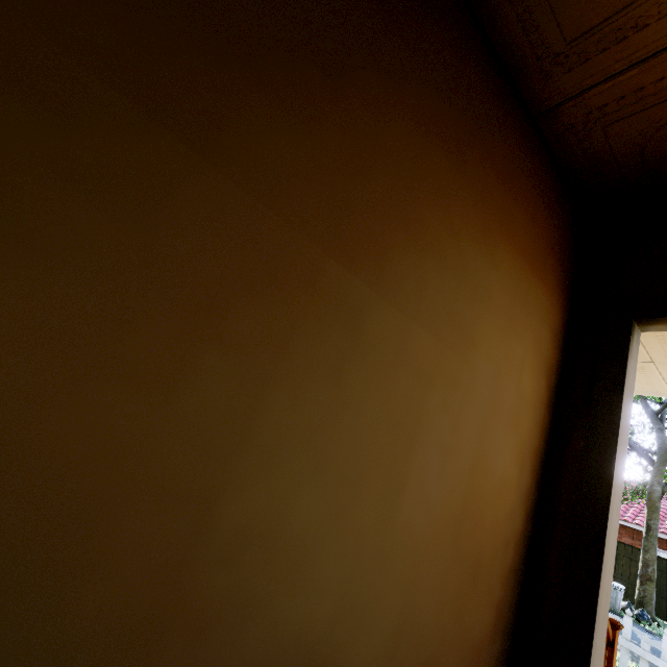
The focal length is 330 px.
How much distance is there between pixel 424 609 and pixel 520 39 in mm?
2266

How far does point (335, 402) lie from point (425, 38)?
1.34 meters

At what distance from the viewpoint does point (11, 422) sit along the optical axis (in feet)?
1.83

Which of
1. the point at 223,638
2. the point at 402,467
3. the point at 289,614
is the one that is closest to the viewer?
the point at 223,638

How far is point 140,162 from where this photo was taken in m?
0.68

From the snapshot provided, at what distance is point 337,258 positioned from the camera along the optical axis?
0.96 meters

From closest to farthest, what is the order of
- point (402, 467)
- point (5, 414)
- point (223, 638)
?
1. point (5, 414)
2. point (223, 638)
3. point (402, 467)

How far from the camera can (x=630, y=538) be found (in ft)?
65.1

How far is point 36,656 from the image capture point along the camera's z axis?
1.87 ft

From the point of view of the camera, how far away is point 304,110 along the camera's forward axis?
0.91 metres

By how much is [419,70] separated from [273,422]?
1.30 meters

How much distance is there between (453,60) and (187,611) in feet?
6.34

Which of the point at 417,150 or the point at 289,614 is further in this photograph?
the point at 417,150

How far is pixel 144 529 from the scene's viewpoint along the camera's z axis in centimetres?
67

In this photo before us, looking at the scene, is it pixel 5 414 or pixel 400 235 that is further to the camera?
pixel 400 235

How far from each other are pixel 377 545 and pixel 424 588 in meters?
0.31

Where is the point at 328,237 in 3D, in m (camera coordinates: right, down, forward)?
(-0.01, -0.27, 0.94)

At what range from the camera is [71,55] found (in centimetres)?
62

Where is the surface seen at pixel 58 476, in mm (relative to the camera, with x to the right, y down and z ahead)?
(-487, 254, 592)

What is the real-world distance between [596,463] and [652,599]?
61.3 feet

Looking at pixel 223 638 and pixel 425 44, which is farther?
pixel 425 44

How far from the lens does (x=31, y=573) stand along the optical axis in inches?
22.4

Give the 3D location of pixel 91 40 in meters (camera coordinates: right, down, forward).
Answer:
(-0.46, -0.56, 0.63)
